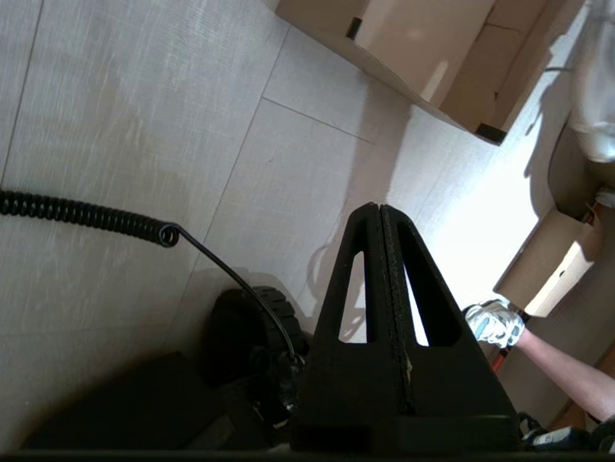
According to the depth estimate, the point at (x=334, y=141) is 0.545 m from the camera.
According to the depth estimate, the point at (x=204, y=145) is 0.450 m from the camera.
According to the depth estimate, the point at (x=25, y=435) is 0.505 m from the camera.
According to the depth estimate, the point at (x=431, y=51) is 0.552 m from the camera.
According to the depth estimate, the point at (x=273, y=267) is 0.598 m from the camera.
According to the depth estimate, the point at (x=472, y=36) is 0.582 m from the camera.
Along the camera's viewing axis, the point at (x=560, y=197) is 1.061 m out.
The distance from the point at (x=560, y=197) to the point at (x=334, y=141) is 0.825 m.
